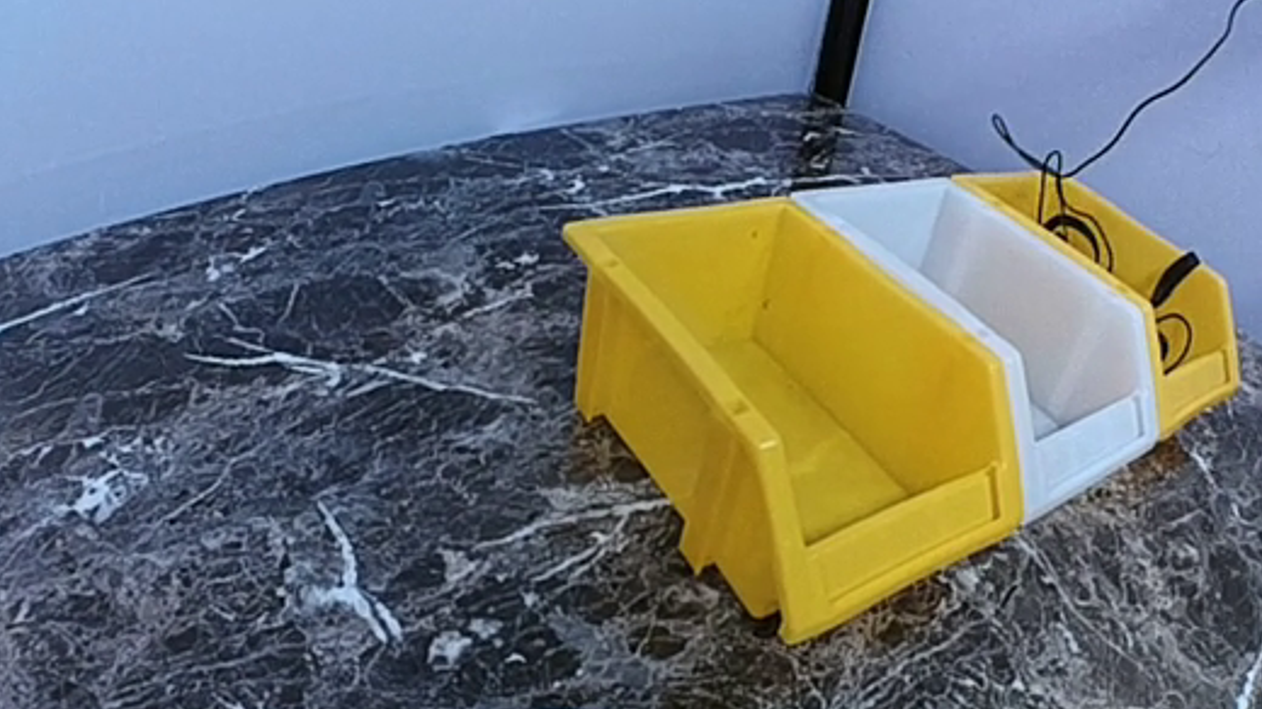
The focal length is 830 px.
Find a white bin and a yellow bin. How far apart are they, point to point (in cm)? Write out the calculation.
White bin: pixel (1069, 336), depth: about 36.5 cm
Yellow bin: pixel (821, 421), depth: about 36.9 cm
Gap across the image: about 13.8 cm
Depth gap = 36.9 - 36.5 = 0.4 cm
Distance = sqrt(gap across the image^2 + depth gap^2) = sqrt(13.8^2 + 0.4^2) = 13.8 cm
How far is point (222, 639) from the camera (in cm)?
25.3
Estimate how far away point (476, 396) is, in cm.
36.6
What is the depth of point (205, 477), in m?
0.310
